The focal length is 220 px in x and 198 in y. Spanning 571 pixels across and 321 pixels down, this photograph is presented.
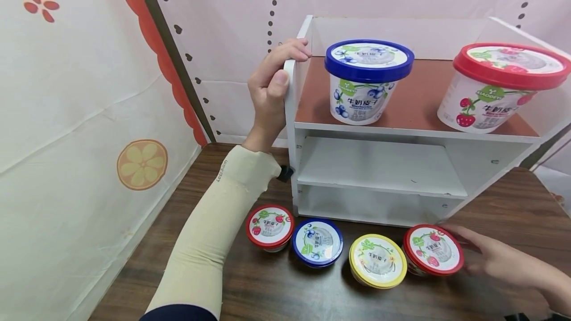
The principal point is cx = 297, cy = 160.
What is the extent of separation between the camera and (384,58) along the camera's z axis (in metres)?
0.23

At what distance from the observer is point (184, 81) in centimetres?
56.4

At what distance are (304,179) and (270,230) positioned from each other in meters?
0.13

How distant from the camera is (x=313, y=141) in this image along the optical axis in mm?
482

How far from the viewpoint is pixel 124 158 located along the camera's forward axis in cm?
44.8

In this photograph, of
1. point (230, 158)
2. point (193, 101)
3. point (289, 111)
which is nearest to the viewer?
point (289, 111)

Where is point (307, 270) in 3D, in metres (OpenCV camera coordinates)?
(0.021, 0.252, 0.447)

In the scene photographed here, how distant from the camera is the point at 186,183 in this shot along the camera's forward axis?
62.9 centimetres

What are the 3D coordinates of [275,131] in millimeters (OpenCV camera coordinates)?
(-31, -48, 317)

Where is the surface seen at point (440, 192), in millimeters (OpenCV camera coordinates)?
(254, 62, 382)

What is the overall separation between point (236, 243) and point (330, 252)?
219 millimetres

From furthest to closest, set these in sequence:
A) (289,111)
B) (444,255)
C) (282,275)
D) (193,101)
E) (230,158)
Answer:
(193,101)
(282,275)
(444,255)
(230,158)
(289,111)

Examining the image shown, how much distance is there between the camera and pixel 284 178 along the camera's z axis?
1.212ft

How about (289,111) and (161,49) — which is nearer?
(289,111)

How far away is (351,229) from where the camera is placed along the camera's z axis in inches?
20.30

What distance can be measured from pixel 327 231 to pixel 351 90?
29.9 cm

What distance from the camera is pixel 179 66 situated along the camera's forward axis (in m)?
0.54

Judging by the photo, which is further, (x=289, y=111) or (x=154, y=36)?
(x=154, y=36)

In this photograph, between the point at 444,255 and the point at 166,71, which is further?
the point at 166,71

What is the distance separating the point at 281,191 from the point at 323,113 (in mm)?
338

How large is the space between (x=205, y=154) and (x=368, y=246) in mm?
561

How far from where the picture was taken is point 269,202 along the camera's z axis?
0.56 meters

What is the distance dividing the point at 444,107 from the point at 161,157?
0.59m
